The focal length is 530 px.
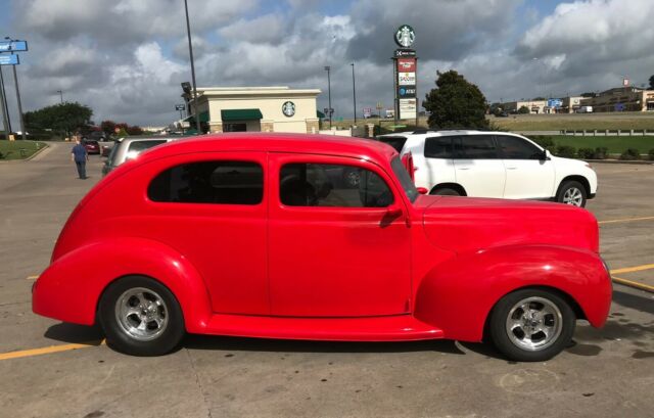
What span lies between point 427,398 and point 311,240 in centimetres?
133

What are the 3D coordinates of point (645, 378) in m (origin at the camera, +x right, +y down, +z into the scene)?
(2.18, 1.16, 3.60)

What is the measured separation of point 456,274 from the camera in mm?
3803

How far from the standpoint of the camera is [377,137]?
10961mm

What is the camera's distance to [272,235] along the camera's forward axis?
3877mm

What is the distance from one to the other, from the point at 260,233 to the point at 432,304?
136 cm

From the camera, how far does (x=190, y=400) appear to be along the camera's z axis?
135 inches

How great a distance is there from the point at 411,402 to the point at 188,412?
140 cm

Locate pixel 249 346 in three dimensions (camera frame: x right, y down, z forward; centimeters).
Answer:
(-62, 111, 423)

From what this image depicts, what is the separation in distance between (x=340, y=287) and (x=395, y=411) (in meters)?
0.98

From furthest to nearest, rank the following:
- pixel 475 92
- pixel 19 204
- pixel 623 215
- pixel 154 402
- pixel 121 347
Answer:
pixel 475 92
pixel 19 204
pixel 623 215
pixel 121 347
pixel 154 402

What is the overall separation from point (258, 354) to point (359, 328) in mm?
850

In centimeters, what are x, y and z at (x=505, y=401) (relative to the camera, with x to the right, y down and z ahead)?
(113, 122, 334)

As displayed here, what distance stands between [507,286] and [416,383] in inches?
36.5

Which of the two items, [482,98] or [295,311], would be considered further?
[482,98]

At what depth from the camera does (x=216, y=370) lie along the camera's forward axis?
151 inches

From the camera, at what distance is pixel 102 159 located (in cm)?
3741

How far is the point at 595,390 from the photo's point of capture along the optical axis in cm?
345

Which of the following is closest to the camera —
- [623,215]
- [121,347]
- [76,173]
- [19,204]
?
[121,347]

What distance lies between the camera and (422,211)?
3.96 meters

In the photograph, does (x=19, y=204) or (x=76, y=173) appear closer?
(x=19, y=204)

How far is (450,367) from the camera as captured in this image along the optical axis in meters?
3.82
